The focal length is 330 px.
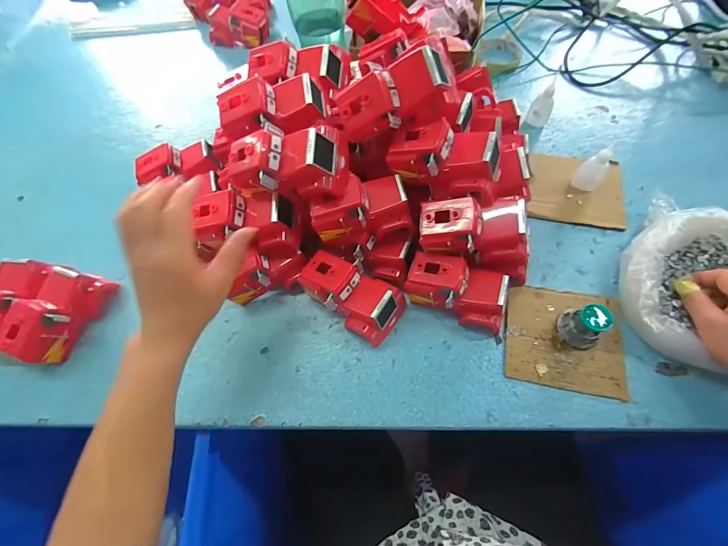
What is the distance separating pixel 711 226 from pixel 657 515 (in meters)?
0.45

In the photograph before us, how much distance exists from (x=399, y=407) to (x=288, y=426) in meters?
0.13

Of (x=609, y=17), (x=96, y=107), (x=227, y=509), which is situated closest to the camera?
(x=227, y=509)

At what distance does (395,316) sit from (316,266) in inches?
4.58

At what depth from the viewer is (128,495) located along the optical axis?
0.883ft

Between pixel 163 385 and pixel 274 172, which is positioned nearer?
pixel 163 385

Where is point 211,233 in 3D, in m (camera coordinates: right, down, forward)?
(-0.178, -0.046, 0.391)

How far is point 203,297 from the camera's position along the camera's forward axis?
0.32m

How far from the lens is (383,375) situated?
1.315 feet

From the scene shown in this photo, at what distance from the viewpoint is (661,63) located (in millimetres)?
648

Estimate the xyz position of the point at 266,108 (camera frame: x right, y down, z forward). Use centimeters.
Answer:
(-11.0, -18.4, 37.5)

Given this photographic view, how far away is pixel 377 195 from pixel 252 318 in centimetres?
23.1

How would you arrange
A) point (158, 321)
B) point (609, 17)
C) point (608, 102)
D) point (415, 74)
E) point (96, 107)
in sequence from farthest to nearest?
point (96, 107) > point (609, 17) > point (608, 102) > point (415, 74) > point (158, 321)

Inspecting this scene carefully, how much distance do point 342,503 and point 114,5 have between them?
1.34 meters

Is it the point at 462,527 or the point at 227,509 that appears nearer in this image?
the point at 462,527

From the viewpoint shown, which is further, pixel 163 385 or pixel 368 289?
pixel 368 289

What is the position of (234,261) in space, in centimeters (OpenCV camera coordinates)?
(-12.7, -1.1, 32.9)

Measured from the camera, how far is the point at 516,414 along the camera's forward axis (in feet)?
1.24

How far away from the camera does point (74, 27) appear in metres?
0.85

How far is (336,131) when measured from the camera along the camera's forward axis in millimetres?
368

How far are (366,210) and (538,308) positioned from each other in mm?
251

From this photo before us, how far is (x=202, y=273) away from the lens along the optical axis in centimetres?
31.2

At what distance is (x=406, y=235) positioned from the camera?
1.384ft
